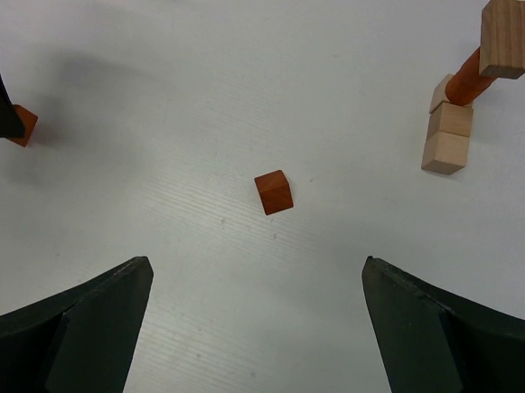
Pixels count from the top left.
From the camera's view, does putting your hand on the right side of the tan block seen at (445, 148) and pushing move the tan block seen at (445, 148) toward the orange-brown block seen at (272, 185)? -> yes
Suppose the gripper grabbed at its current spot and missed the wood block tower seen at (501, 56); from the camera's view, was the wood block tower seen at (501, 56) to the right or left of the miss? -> right
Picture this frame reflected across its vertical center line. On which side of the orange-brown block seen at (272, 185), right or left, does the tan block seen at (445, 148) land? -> left
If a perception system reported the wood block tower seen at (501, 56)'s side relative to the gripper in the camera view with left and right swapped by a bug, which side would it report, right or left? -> left
